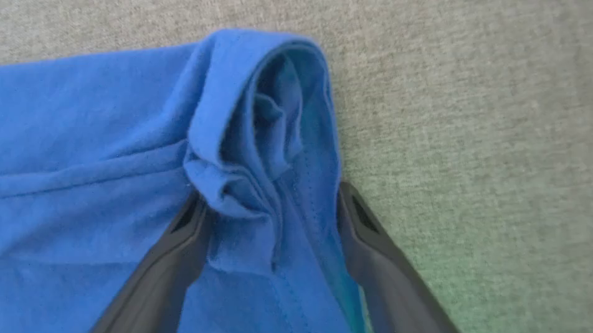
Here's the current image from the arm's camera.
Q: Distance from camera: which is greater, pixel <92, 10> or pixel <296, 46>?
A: pixel <92, 10>
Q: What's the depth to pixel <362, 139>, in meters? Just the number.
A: 0.097
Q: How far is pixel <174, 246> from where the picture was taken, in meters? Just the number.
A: 0.075
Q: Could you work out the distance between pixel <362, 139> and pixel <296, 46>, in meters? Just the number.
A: 0.034
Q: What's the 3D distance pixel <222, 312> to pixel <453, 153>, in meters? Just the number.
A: 0.087
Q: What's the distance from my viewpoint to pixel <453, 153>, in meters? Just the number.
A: 0.094
